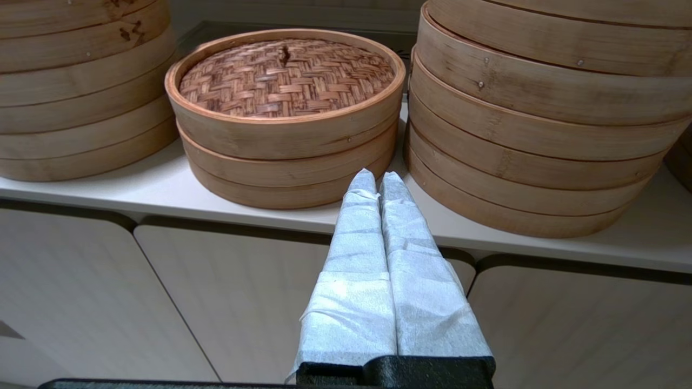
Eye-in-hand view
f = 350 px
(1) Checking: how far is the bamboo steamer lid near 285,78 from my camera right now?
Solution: approximately 37.1 cm
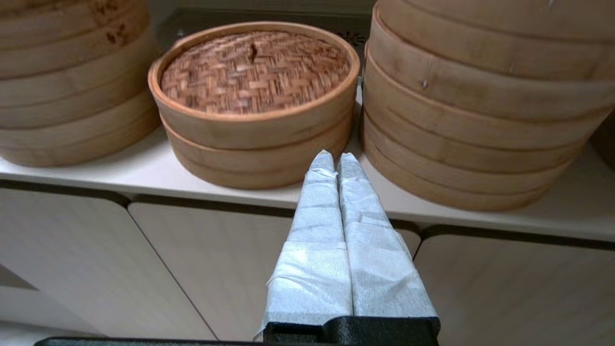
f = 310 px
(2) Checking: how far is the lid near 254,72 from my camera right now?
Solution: approximately 37.7 cm
